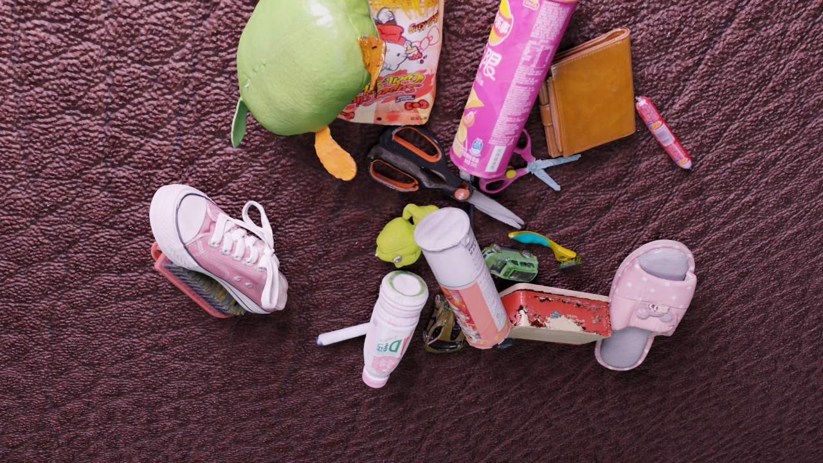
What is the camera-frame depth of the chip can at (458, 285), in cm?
77.8
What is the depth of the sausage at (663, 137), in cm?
72.6
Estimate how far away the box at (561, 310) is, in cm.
88.9
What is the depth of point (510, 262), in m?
0.82
